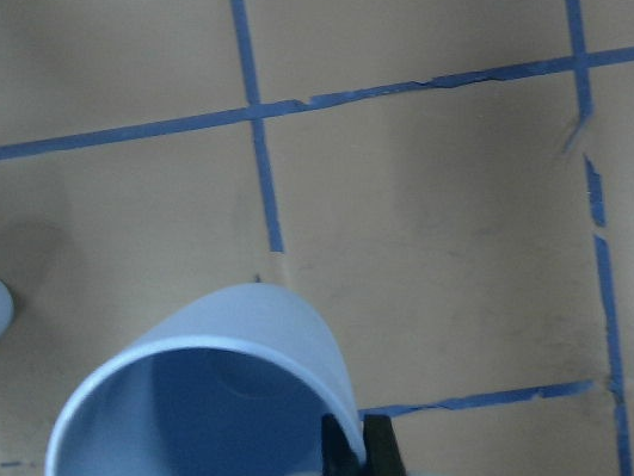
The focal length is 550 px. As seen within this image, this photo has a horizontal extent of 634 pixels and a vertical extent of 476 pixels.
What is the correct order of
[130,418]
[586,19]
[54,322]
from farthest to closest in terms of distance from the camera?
1. [54,322]
2. [586,19]
3. [130,418]

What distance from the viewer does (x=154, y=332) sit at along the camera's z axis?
0.514 feet

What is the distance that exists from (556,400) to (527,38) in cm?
26.9

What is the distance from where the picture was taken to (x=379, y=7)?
1.301 ft

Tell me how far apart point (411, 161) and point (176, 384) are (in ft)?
0.85

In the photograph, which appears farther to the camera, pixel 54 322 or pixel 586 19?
pixel 54 322

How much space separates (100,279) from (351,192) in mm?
202

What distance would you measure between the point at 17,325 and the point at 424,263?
318 millimetres

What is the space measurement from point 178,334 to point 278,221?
0.28m

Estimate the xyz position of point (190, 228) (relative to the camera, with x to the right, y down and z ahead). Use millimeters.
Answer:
(-95, -7, 416)

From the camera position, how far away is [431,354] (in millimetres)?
417

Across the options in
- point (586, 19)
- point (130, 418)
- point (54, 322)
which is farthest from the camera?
point (54, 322)

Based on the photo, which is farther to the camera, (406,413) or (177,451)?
(406,413)

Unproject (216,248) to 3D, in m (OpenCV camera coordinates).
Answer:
(-0.076, 0.008, 0.417)

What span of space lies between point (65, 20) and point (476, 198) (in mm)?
329

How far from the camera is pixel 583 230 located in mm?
404

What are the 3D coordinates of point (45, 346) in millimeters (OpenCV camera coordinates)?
(-211, 85, 429)

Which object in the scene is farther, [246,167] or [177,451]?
[246,167]

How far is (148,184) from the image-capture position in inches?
16.32

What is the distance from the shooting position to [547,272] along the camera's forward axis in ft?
1.34

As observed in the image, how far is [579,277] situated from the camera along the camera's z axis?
40.7 centimetres

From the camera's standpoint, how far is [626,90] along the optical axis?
394 mm

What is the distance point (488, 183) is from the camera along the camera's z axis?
40.4cm
